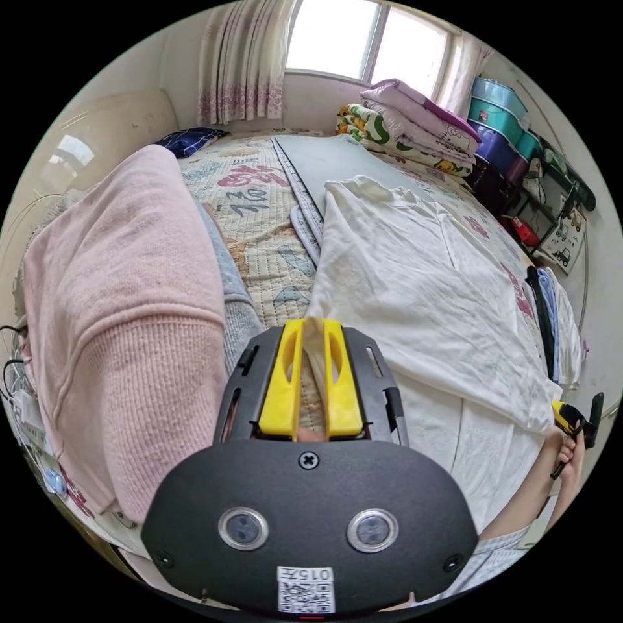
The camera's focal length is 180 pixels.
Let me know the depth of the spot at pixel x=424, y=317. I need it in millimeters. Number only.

237

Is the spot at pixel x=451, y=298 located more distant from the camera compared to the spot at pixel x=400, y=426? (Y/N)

Y

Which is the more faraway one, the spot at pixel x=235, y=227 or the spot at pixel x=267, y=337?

spot at pixel x=235, y=227

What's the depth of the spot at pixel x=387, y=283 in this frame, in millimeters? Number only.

260

